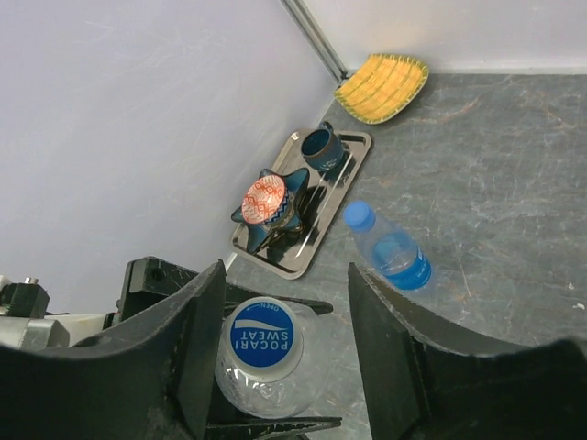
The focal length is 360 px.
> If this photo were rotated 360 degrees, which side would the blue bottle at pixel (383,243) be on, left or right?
right
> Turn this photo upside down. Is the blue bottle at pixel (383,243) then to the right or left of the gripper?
left
